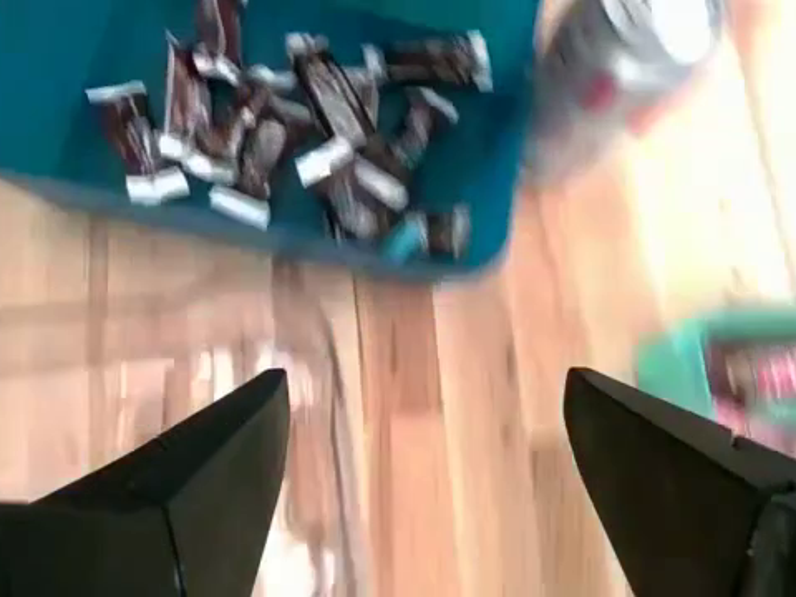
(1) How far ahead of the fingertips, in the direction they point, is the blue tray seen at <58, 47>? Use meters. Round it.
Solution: Roughly 0.21 m ahead of the tips.
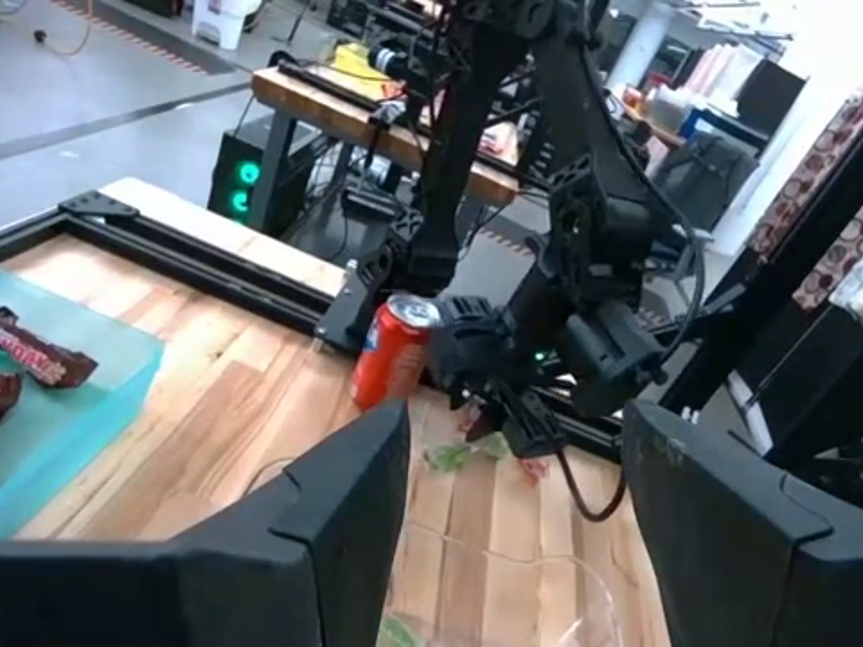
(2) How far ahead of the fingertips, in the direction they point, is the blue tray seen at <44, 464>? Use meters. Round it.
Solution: Roughly 0.22 m ahead of the tips.
